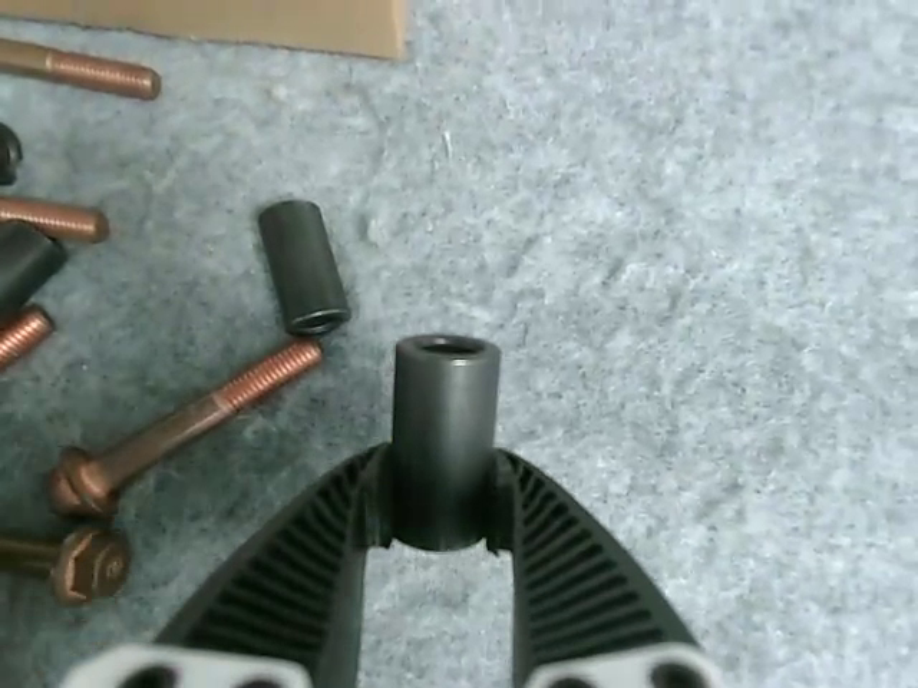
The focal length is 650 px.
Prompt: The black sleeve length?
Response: 40 millimetres.

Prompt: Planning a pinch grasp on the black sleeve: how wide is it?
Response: 19 millimetres.

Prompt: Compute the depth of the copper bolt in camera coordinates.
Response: 167 millimetres.

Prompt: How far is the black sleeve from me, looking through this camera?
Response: 114 millimetres.

